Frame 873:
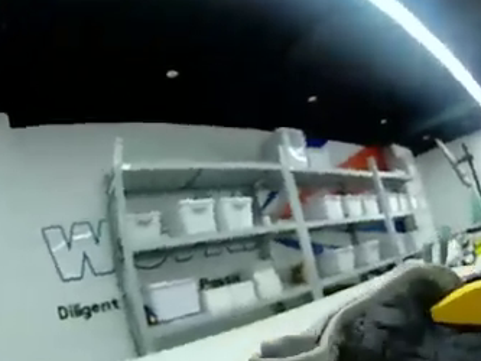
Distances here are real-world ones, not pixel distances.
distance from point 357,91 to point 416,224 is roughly 8 feet
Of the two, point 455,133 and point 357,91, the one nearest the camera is point 357,91.
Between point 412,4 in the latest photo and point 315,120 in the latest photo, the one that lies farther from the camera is point 315,120 in the latest photo.
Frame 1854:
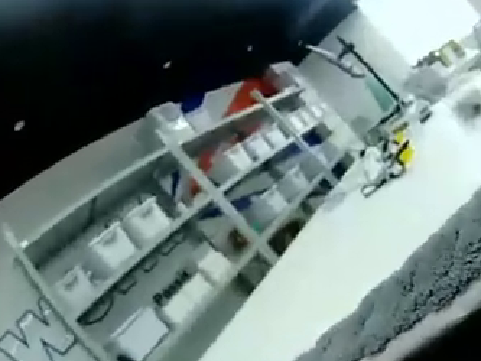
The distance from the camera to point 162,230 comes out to 7 feet.
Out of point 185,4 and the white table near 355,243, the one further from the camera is point 185,4.
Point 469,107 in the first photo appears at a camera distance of 13 feet.
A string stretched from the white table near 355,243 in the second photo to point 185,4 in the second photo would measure 9 feet.
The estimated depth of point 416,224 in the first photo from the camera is 15 feet.
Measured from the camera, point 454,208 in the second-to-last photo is 15 feet away.
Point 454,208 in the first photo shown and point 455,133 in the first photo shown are 5 feet apart.
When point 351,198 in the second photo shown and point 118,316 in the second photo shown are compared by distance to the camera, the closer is point 351,198 in the second photo shown.
